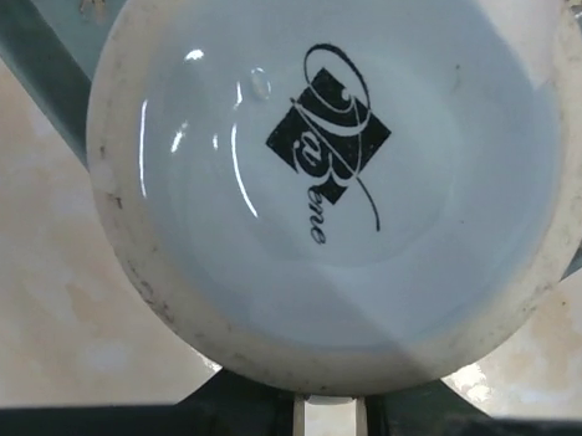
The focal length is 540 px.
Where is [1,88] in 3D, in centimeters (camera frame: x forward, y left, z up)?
(16.8, 8.6, 3.8)

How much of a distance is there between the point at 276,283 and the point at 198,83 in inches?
1.22

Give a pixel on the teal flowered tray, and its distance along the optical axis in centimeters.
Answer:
(8, 46), 15.2 centimeters

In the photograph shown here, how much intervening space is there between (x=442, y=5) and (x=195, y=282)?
5.2cm

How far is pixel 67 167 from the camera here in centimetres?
17.1

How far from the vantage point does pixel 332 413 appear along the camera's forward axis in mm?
184

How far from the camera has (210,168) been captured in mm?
80

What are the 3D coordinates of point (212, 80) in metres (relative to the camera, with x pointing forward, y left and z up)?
(0.079, 0.011, 0.020)

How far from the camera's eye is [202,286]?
3.16 inches

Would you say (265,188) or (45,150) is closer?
(265,188)

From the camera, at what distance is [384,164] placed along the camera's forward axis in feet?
0.251

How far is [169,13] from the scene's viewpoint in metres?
0.078

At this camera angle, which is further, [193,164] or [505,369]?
[505,369]

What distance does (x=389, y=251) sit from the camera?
0.077 m

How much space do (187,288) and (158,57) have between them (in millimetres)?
34

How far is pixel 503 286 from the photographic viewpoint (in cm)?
7.5

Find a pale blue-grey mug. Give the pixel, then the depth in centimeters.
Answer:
(343, 157), 7.7 centimeters

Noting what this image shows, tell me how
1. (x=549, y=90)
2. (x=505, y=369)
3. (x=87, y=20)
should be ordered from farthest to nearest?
(x=505, y=369)
(x=87, y=20)
(x=549, y=90)

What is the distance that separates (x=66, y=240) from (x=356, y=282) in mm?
126
